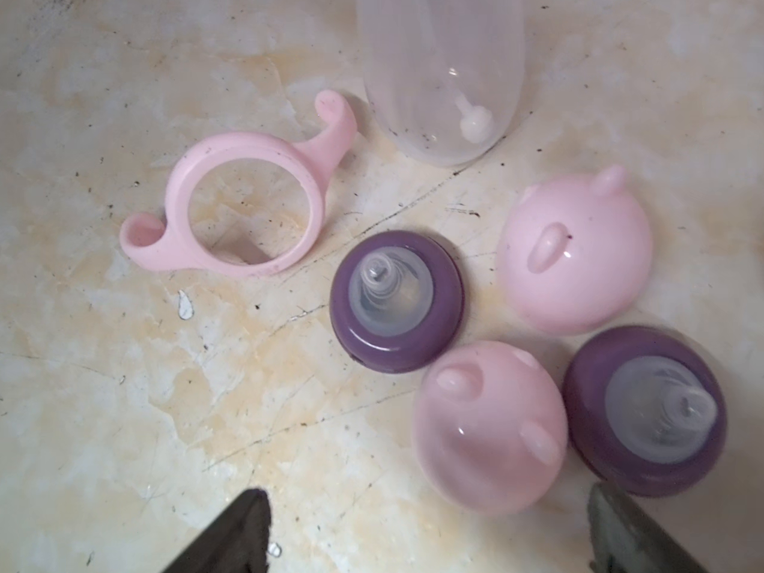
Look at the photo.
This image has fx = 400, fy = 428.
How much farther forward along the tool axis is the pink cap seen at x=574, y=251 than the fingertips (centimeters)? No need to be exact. Still 9 centimeters.
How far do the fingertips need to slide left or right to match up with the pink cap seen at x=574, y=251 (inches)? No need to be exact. Something like 2 inches right.
